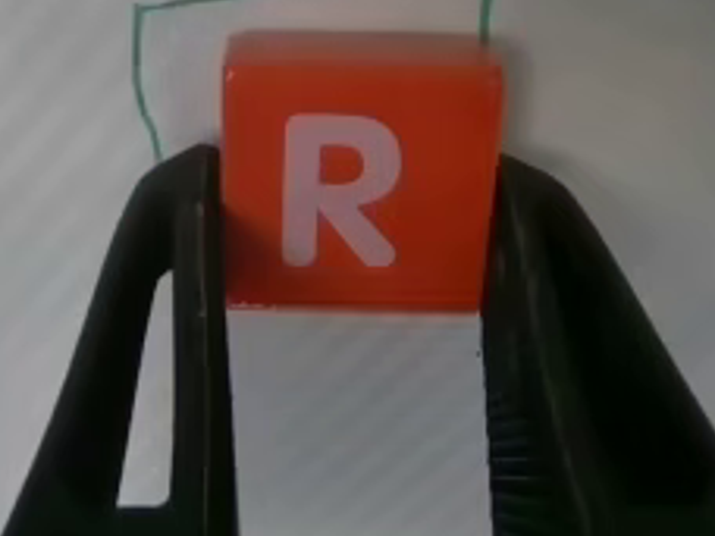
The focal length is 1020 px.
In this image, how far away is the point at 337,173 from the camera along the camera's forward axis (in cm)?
11.0

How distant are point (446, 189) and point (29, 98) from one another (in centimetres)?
5.1

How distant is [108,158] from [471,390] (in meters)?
0.059

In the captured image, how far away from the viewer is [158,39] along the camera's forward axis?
0.117 metres

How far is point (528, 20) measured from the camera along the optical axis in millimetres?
120

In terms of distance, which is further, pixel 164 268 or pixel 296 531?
pixel 296 531

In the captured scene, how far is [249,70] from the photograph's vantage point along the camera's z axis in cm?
10.6

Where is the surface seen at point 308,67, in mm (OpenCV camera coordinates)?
(-5, -21, 106)

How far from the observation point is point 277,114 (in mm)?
107

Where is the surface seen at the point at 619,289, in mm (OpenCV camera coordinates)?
(25, 2, 101)

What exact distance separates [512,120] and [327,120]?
0.028 meters

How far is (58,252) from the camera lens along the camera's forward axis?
0.422 feet

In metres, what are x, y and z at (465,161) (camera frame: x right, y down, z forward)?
(0.011, -0.012, 0.110)

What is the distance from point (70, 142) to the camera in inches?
4.80

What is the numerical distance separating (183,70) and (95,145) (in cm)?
1.5

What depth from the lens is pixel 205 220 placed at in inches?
4.21

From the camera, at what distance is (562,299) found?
0.104 meters

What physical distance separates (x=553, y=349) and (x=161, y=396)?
67mm
